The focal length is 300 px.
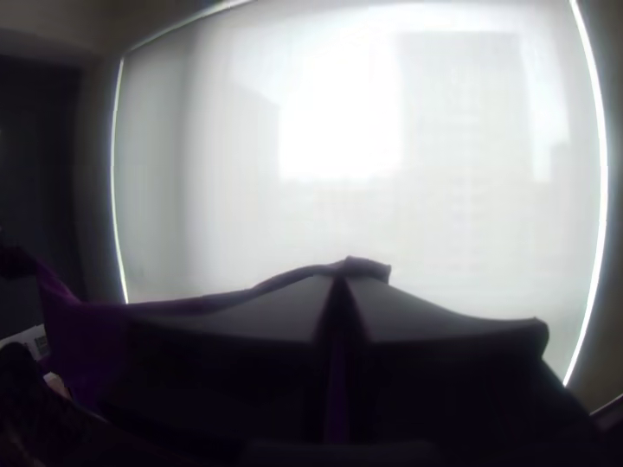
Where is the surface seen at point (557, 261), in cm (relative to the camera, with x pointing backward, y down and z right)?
(-61.4, 10.3, 67.4)

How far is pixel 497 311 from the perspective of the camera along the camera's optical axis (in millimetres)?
702

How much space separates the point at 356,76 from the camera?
0.726m

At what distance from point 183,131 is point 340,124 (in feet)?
1.929

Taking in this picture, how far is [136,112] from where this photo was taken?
1.057 metres

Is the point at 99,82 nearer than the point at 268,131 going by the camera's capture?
No

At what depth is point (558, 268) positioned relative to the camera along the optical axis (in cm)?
61.6

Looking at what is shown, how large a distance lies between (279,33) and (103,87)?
1.102 meters

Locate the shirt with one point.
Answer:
[81,337]

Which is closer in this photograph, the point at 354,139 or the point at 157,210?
the point at 354,139

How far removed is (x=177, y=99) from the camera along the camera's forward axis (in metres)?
0.958

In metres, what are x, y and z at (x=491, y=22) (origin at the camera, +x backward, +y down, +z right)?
(-0.556, -0.582, 0.494)

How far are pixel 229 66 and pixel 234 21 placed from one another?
186 mm

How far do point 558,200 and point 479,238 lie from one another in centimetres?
25.8

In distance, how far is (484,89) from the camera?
61.3cm

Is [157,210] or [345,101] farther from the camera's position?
[157,210]

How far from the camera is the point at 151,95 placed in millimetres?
1010

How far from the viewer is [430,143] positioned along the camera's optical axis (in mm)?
694
